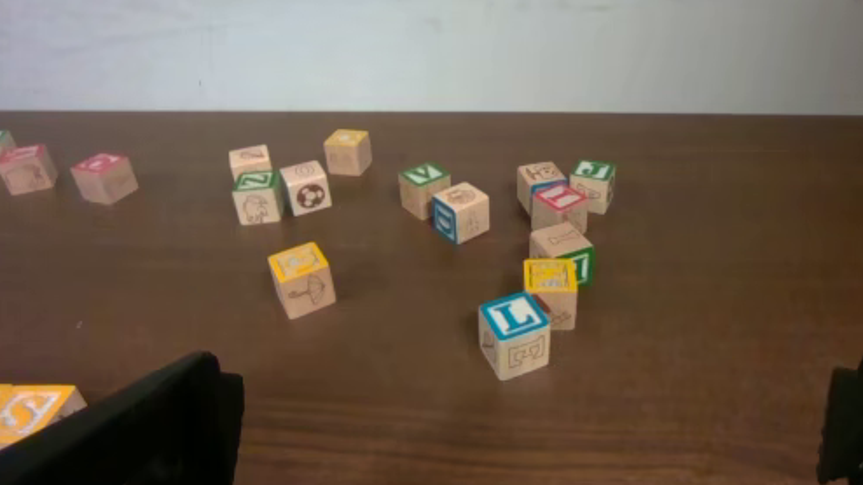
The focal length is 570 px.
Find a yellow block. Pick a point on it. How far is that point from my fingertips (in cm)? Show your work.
Where the fingertips would meet: pixel (502, 387), depth ≈ 9.5 cm
Yellow block: pixel (301, 260), depth ≈ 34.8 cm
Forward = object depth - fingertip depth = 34.8 - 9.5 = 25.3 cm
Right of the fingertips ≈ -12.4 cm
Down from the fingertips ≈ 1.5 cm
Straight-line distance = √(forward² + right² + down²) = √(25.3² + (-12.4)² + 1.5²) = 28.2 cm
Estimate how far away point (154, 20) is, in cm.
58.5
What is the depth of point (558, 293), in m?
0.32
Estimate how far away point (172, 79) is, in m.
0.62
